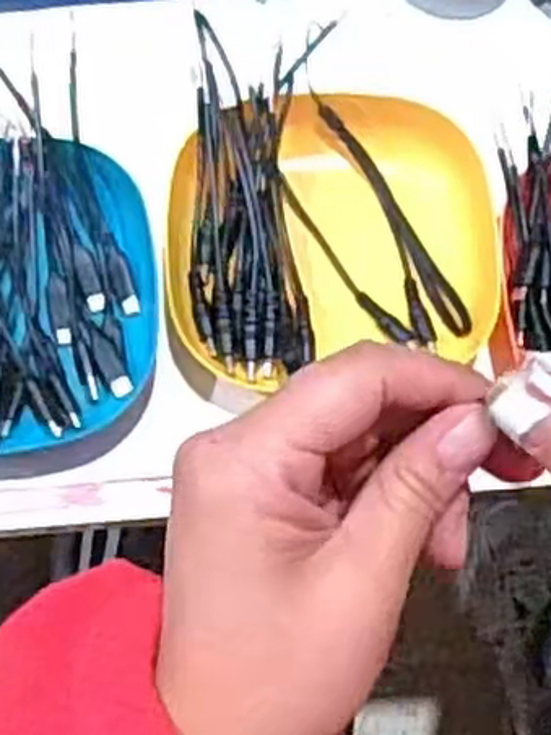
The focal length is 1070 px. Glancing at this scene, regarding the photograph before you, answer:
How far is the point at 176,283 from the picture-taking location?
1.483 feet

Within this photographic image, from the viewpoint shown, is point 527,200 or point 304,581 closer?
point 304,581

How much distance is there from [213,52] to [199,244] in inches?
3.36

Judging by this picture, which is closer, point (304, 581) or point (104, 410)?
point (304, 581)

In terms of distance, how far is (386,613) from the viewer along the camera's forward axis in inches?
10.23

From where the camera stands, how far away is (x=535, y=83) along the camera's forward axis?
1.526ft

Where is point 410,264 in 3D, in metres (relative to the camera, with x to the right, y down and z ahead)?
(0.060, -0.046, 0.474)

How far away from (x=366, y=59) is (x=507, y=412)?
0.927 ft

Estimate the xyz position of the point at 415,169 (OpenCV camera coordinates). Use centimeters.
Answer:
(6.4, -9.0, 48.7)

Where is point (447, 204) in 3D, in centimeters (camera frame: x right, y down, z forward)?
(7.7, -7.3, 47.7)

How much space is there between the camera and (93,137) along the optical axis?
0.461 metres

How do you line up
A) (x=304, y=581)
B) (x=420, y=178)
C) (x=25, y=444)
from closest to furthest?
(x=304, y=581) → (x=25, y=444) → (x=420, y=178)

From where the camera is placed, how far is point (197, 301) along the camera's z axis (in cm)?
45.5

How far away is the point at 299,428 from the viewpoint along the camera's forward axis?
0.830ft

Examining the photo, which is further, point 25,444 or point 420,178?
point 420,178

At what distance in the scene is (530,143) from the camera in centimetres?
45.9

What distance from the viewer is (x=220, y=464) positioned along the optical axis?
25.1 cm

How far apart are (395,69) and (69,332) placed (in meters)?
0.189

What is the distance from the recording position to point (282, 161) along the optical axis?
0.494 meters

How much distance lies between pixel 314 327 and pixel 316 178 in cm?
7.8

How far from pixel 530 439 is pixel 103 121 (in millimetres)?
275

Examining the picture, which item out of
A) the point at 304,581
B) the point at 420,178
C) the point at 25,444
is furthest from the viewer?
the point at 420,178

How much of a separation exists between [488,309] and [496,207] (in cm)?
4.5
